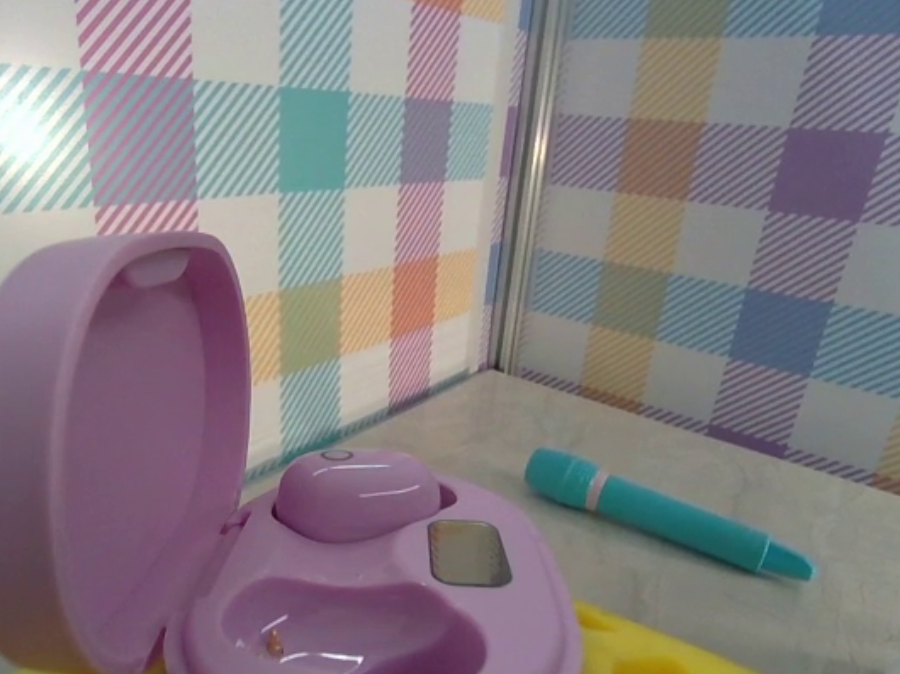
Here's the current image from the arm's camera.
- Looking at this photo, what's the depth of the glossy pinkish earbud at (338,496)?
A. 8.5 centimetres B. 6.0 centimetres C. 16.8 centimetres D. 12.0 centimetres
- A. 8.5 centimetres
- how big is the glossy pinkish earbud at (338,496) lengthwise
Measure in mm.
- 22 millimetres
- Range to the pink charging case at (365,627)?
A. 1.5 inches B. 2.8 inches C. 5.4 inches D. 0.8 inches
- B. 2.8 inches
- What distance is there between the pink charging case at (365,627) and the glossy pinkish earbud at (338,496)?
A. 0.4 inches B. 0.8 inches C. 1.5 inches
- B. 0.8 inches
